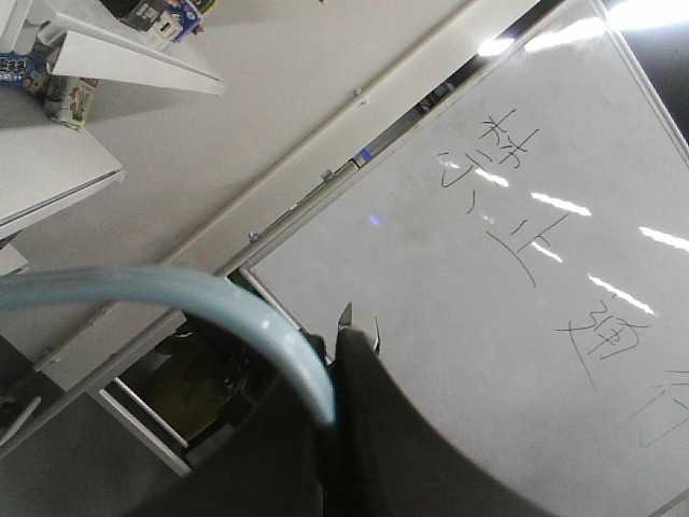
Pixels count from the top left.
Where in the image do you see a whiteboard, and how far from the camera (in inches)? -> <473, 365>, 43.6 in
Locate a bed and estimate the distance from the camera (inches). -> Not found
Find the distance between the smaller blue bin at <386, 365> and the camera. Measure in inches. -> No smaller blue bin in this image
